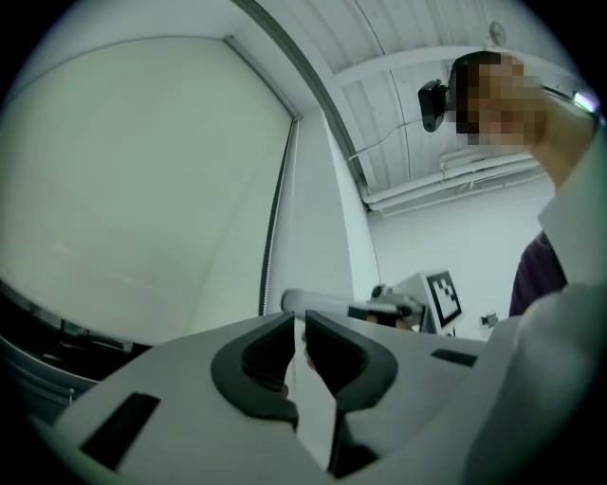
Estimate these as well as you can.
the spot at pixel [217, 142] depth estimate ... 33.7 cm
more remote of the spot at pixel [302, 296] and the spot at pixel [316, 166] ... the spot at pixel [316, 166]
far object the spot at pixel [279, 271] vs the spot at pixel [346, 252] ... the spot at pixel [279, 271]
the spot at pixel [248, 302] or the spot at pixel [382, 227] farther away ... the spot at pixel [382, 227]
d(the spot at pixel [316, 166], the spot at pixel [302, 296]) ... 50.3 cm
range the spot at pixel [382, 227] to the spot at pixel [346, 252] ... 187.1 cm
